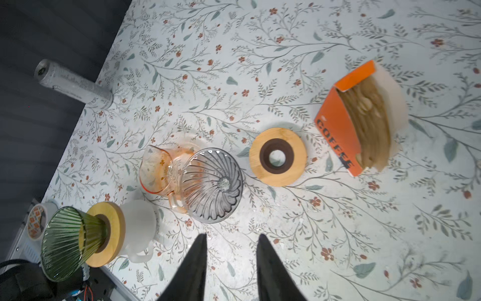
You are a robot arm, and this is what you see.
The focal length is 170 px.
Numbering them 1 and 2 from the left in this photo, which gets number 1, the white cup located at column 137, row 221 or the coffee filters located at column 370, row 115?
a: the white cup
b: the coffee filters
a: the white cup
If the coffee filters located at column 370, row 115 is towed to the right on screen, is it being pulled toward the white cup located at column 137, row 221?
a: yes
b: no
b: no
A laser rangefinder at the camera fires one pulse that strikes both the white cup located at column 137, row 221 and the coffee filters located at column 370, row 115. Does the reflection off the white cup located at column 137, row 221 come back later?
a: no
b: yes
b: yes
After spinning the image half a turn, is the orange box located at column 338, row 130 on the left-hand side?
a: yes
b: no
a: yes
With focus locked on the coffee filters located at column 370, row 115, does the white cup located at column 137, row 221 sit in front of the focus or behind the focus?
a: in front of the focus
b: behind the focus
b: behind the focus
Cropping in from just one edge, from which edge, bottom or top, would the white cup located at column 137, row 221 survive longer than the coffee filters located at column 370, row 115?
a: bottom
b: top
b: top
